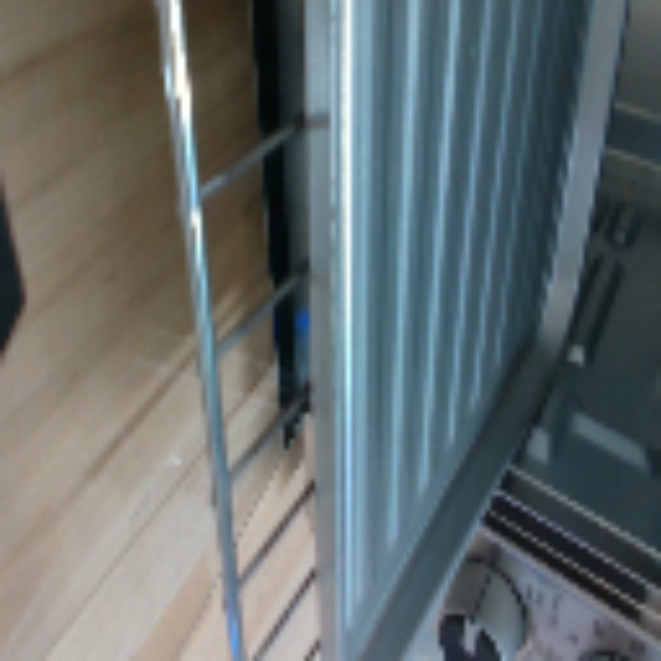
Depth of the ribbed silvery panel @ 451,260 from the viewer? Approx. 20.1 cm.
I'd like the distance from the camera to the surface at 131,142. Approx. 20.2 cm.
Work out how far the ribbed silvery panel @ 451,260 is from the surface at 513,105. Approx. 5.0 cm.
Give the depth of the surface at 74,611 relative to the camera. Approx. 22.6 cm.
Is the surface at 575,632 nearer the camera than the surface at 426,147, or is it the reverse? The surface at 426,147.
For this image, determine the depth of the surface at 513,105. Approx. 21.7 cm.
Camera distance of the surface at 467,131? Approx. 18.9 cm.
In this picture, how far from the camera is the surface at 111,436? Approx. 22.2 cm.
